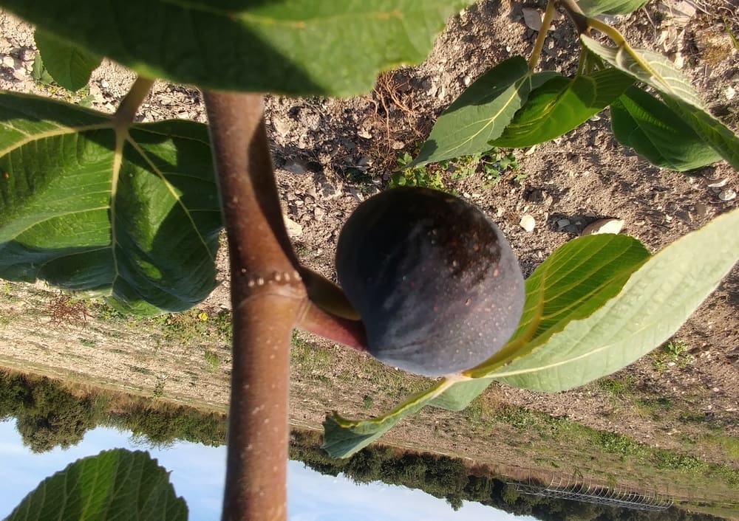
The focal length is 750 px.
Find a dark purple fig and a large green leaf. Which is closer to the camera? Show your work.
Dark purple fig: pixel (429, 280), depth ≈ 17.7 cm
Large green leaf: pixel (541, 319), depth ≈ 21.0 cm
Comparison: 17.7 < 21.0
Closer to the camera: dark purple fig
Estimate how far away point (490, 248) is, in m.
0.183
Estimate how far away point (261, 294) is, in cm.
16.4
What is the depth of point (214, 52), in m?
0.122
